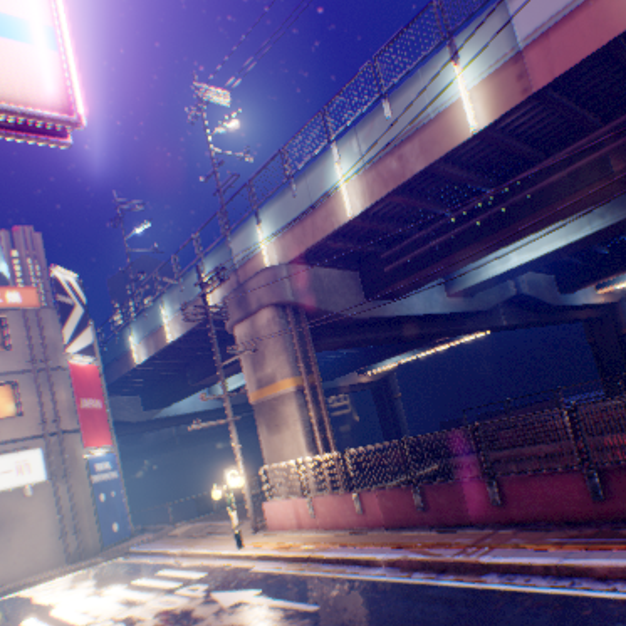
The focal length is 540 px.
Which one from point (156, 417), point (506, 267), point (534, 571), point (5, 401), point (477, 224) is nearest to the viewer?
point (534, 571)

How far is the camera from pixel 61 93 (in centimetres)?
457

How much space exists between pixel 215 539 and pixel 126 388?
74.9 feet

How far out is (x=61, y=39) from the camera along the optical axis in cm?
470

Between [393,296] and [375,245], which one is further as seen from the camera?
[393,296]

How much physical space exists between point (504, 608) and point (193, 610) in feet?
24.1

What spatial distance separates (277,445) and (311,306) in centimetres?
547

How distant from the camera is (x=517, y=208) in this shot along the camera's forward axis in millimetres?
16606

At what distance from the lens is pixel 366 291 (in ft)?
72.8

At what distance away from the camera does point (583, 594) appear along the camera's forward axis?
6.85 m

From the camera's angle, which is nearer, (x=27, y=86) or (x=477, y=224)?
(x=27, y=86)

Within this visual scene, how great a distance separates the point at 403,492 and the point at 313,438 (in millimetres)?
6552

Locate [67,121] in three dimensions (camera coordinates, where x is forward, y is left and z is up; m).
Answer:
(4.51, 1.83, 1.43)

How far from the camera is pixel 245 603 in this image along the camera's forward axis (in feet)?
36.2

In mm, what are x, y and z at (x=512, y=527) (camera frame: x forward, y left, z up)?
(10413, -4172, -4483)

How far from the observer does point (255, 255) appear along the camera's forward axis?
22.3 metres

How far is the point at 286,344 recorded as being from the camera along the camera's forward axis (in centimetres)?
1994

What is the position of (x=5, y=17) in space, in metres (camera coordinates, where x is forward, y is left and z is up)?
(4.52, 2.24, 2.16)

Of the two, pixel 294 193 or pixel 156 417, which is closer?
pixel 294 193

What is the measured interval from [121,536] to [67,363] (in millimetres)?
8858

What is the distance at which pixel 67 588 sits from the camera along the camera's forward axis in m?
18.9

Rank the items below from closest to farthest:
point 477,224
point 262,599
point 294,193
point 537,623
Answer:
point 537,623, point 262,599, point 477,224, point 294,193

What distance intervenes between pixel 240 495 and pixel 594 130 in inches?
1402
